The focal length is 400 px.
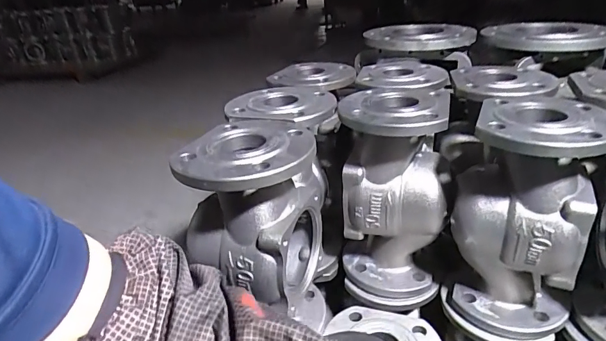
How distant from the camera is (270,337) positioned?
22.9 centimetres

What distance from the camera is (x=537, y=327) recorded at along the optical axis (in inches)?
19.78

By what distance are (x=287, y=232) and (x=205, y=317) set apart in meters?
0.197

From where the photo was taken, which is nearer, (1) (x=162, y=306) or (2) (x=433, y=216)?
(1) (x=162, y=306)

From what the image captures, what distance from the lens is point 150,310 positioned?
0.249 meters

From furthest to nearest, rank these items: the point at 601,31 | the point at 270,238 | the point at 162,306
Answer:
the point at 601,31 → the point at 270,238 → the point at 162,306

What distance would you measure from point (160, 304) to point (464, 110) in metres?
0.521

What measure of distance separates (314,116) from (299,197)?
0.377 ft

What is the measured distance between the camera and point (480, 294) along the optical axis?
56.1cm

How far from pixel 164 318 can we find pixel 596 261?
55.2cm

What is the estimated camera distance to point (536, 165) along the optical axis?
17.89 inches

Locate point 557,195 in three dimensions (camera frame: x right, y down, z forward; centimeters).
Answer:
(27.7, 2.8, 43.8)

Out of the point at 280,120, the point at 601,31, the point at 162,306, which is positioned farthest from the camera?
the point at 601,31

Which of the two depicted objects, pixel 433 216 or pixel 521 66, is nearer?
pixel 433 216

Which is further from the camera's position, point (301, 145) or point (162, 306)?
point (301, 145)

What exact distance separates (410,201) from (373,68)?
0.855 feet

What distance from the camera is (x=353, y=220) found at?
0.566 m

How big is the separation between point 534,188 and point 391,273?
246 mm

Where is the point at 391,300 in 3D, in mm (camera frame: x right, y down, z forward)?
(130, 191, 592)

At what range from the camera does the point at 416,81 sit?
59.9cm

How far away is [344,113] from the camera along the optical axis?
51.9cm

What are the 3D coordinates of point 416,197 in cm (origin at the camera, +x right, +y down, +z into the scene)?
(15.0, 3.6, 53.1)

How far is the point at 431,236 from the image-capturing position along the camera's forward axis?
55.9 centimetres
